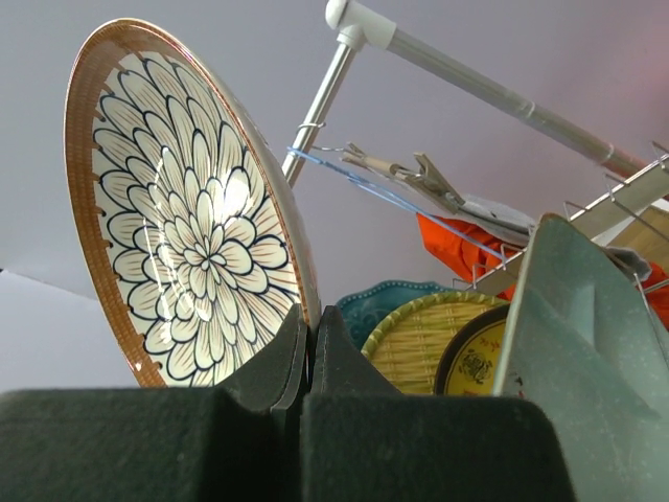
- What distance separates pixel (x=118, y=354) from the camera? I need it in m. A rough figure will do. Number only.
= 0.75
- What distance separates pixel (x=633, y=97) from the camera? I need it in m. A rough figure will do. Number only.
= 0.60
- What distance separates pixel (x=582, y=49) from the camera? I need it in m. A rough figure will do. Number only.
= 0.57
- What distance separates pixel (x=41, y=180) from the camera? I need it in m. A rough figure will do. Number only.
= 0.68
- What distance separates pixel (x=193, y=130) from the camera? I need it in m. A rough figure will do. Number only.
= 0.19
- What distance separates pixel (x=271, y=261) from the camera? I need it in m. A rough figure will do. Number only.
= 0.18
